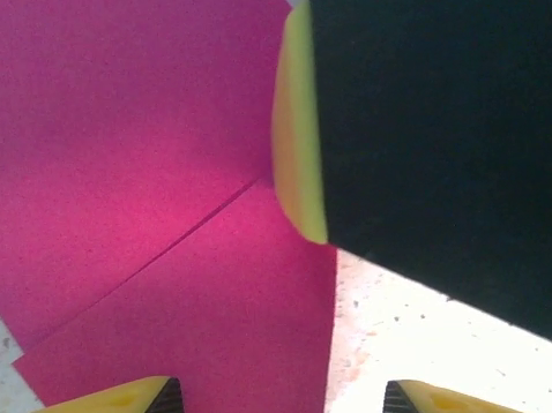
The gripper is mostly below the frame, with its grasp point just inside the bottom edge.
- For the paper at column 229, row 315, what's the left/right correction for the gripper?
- 1.5 cm left
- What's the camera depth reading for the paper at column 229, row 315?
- about 12.0 cm
